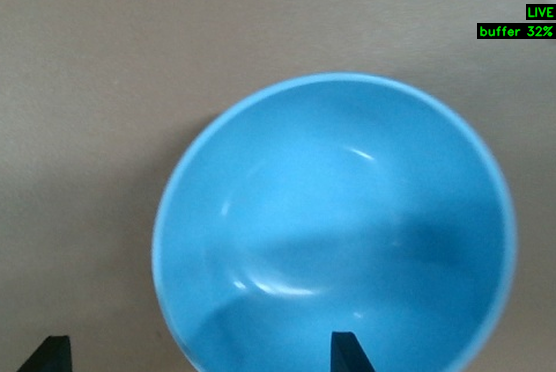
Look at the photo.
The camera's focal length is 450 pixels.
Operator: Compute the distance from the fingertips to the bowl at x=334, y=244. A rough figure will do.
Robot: 8 cm.
